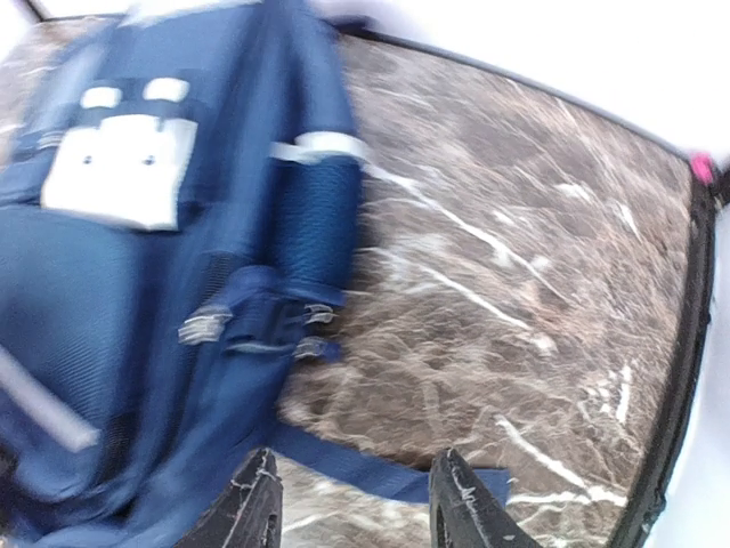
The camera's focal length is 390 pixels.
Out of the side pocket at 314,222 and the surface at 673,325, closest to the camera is the side pocket at 314,222.
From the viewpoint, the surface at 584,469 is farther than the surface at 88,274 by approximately 0.035 m.
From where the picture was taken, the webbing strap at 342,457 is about 0.222 m away.
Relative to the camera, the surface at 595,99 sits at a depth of 0.306 m.
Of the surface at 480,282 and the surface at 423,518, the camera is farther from the surface at 480,282.
